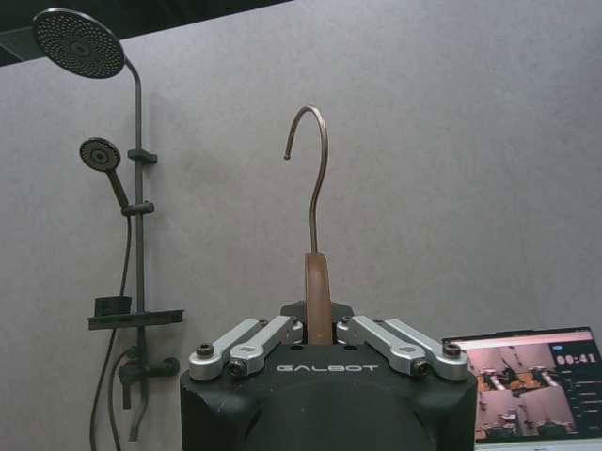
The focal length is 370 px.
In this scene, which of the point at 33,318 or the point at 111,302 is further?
the point at 33,318

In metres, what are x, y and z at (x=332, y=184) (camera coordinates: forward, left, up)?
(1.182, -0.114, 0.139)

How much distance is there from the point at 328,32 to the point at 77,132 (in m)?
1.007

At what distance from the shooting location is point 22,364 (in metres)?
1.286

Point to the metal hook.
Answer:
(324, 169)

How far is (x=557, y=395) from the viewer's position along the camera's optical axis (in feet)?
2.686

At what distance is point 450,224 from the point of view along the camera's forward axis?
110.1cm

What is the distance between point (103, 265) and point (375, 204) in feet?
3.141

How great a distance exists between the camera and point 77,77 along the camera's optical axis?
4.705 ft

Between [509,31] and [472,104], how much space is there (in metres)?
0.269

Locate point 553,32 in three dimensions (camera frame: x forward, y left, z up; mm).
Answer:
(1130, -794, 605)

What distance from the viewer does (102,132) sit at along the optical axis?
137.6cm

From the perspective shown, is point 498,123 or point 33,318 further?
point 33,318

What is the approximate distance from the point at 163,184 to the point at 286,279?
55.6 cm

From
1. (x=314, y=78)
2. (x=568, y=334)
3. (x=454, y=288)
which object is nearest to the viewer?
(x=568, y=334)

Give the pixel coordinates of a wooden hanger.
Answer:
[317,292]

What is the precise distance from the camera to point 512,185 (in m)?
1.085

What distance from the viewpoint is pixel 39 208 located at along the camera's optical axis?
137.7 centimetres

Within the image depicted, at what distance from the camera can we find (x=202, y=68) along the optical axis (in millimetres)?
1341
